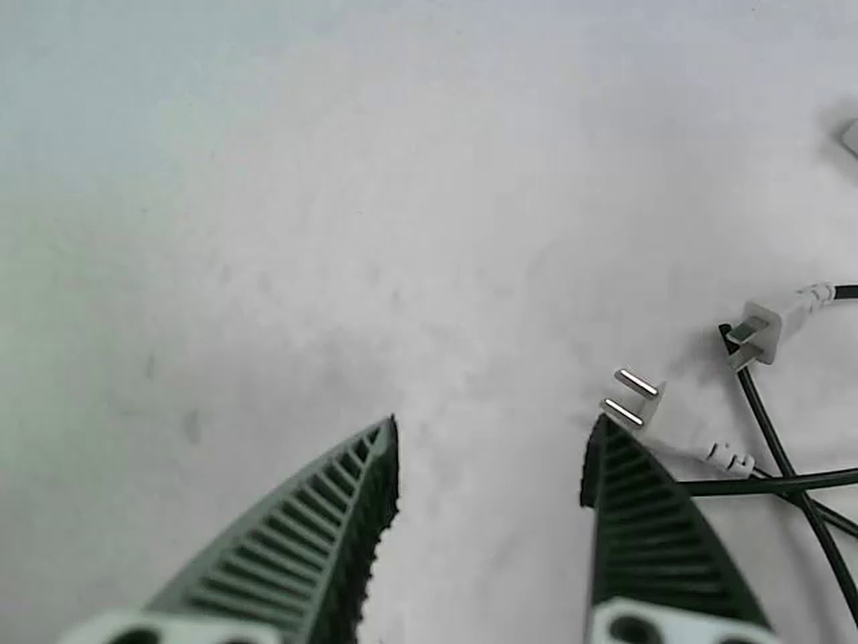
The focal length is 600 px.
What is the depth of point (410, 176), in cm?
25.6
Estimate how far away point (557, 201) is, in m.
0.254
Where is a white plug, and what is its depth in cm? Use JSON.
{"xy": [660, 419], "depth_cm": 20.6}
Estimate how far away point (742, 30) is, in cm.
30.0
